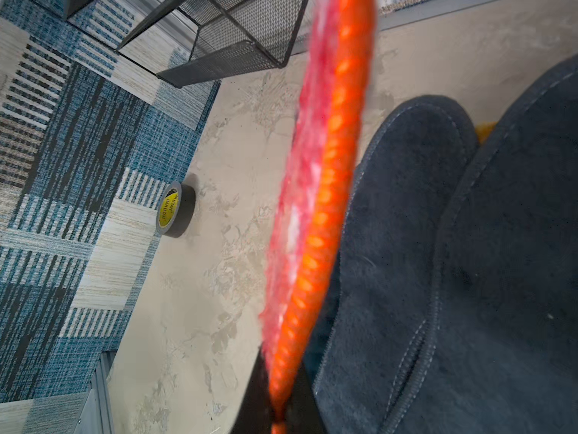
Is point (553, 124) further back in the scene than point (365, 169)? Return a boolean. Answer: false
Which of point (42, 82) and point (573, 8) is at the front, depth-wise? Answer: point (573, 8)
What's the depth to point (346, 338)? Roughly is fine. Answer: approximately 8 in
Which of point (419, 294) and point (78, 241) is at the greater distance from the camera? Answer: point (78, 241)
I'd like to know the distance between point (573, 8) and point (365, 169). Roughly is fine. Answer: approximately 7 in
